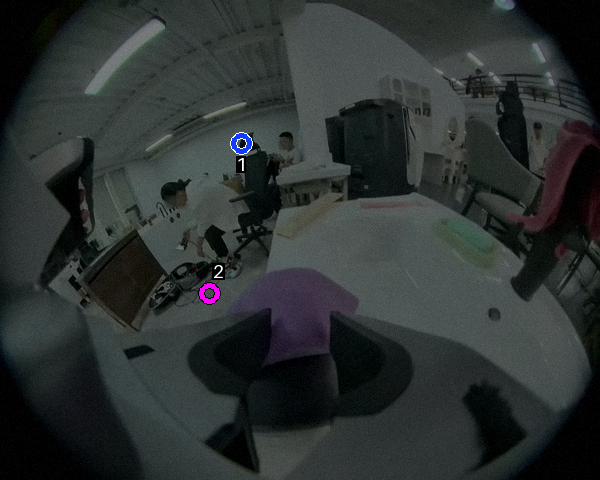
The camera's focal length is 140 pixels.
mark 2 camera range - 1.13 m.
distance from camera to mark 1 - 1.24 m.
